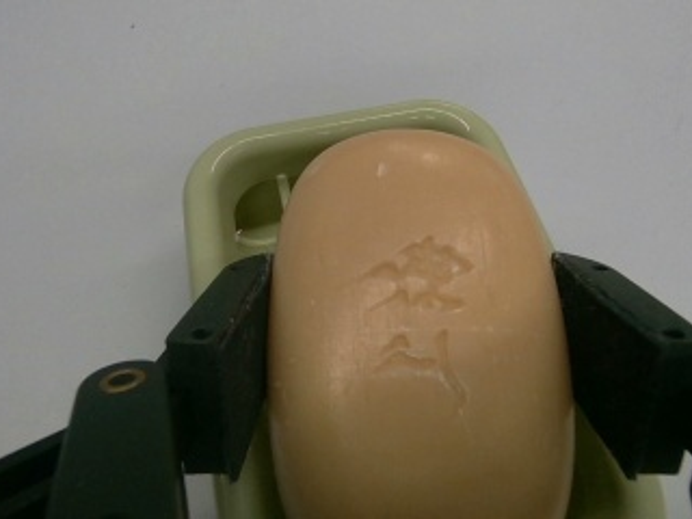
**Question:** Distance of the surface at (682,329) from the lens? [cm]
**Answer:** 6.6

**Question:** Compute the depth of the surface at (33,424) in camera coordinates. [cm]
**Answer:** 12.3

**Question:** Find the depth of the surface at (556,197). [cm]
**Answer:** 15.1

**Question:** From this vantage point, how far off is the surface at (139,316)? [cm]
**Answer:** 13.5

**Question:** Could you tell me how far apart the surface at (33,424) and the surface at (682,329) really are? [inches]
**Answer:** 5.7

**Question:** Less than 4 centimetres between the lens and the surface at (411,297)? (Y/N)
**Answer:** N

